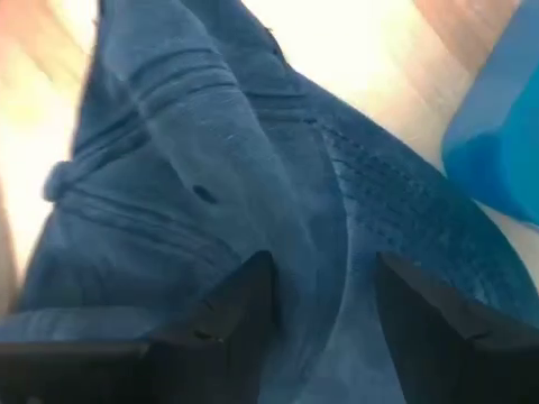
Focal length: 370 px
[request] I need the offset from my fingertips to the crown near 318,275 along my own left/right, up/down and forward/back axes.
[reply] 0.002 meters left, 0.011 meters down, 0.014 meters forward
